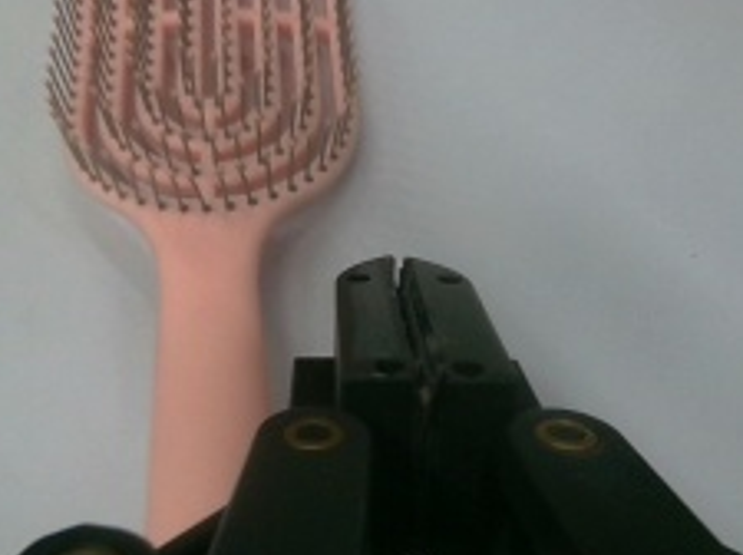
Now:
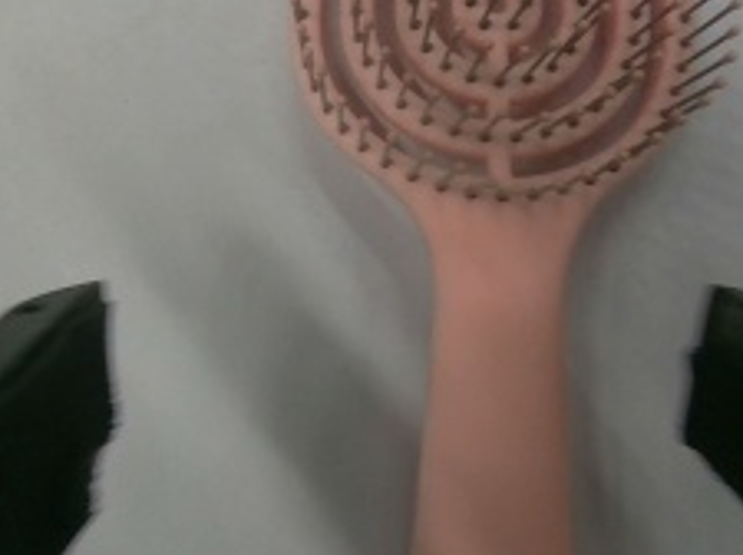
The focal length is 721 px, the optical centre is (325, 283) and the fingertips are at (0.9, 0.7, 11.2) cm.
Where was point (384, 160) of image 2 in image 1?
[121, 194]
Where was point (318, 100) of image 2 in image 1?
[78, 164]
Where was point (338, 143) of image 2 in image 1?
[91, 190]
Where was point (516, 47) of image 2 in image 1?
[221, 117]
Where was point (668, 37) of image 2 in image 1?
[334, 110]
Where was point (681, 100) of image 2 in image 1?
[345, 147]
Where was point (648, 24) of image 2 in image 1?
[318, 101]
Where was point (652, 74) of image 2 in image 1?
[322, 132]
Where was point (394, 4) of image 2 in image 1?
[135, 99]
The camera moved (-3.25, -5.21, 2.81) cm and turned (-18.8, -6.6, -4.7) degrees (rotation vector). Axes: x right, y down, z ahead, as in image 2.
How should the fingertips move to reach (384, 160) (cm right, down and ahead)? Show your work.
In image 1: (121, 194)
Lens distortion: small
With the camera's turn undone = (121, 194) rotated by (18.8, 6.6, 4.7) degrees = (211, -75)
Parallax in y = -75 − 160 = -235 px
Pixels from centre = -75 − 283 = -358 px
Depth = (focal length × move down − pixels from centre × move ahead) / parallax = (721 × (-5.21) − (-358) × 2.81) / (-235) = (-3756.41 − (-1005.98)) / (-235) = -2750.43 / (-235) = 11.7 cm
Right of the camera = (x − centre x) × depth / focal length = (384 − 325) × 11.7 / 721 = 1.0 cm
Down from the camera = (y − centre y) × depth / focal length = (160 − 283) × 11.7 / 721 = -2.0 cm
Offset = (right, down, depth) − fingertips = (1.0, -2.0, 11.7) − (0.9, 0.7, 11.2) = (0.1, -2.7, 0.5) cm
Would the fingertips close on that exact spot? no
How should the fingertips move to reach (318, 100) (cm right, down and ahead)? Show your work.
In image 1: (78, 164)
Lens distortion: small
With the camera's turn undone = (78, 164) rotated by (18.8, 6.6, 4.7) degrees = (166, -113)
Parallax in y = -113 − 100 = -213 px
Pixels from centre = -113 − 283 = -396 px
Depth = (focal length × move down − pixels from centre × move ahead) / parallax = (721 × (-5.21) − (-396) × 2.81) / (-213) = (-3756.41 − (-1112.76)) / (-213) = -2643.65 / (-213) = 12.4 cm
Right of the camera = (x − centre x) × depth / focal length = (318 − 325) × 12.4 / 721 = -0.1 cm
Down from the camera = (y − centre y) × depth / focal length = (100 − 283) × 12.4 / 721 = -3.1 cm
Offset = (right, down, depth) − fingertips = (-0.1, -3.1, 12.4) − (0.9, 0.7, 11.2) = (-1.0, -3.8, 1.2) cm
Would the fingertips close on that exact spot? no
